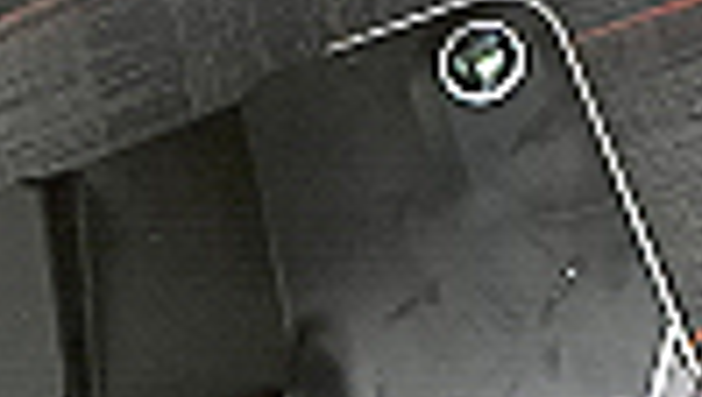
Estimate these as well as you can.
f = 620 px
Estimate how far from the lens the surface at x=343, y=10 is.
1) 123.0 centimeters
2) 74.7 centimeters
2
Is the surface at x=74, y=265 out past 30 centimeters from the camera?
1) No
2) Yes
2
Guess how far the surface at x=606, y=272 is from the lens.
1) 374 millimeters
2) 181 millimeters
1
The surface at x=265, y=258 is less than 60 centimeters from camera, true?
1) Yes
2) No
1
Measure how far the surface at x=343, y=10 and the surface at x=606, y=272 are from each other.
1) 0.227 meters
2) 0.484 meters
2
